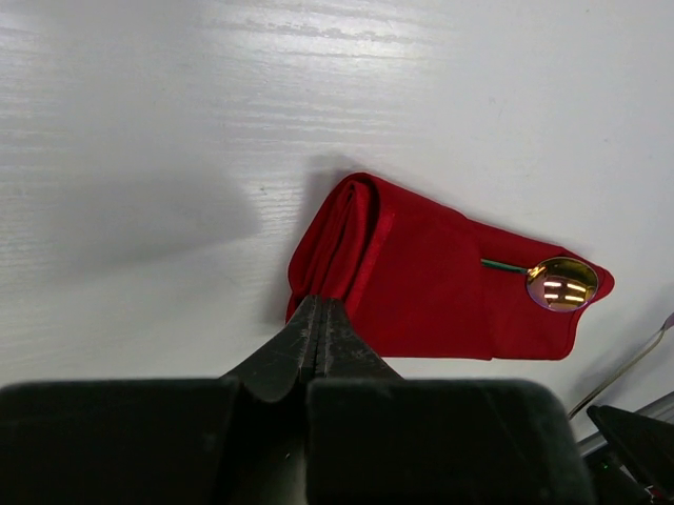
| depth excess of the case at <442, 284> over the spot at <179, 52> | 8.4 cm |
| the spot at <280, 139> distance from lens | 15.9 cm |
| distance between the spot at <573, 207> and the case at <442, 284> | 12.6 cm |
| more distant of the spot at <204, 34> / the spot at <573, 207> | the spot at <573, 207> |
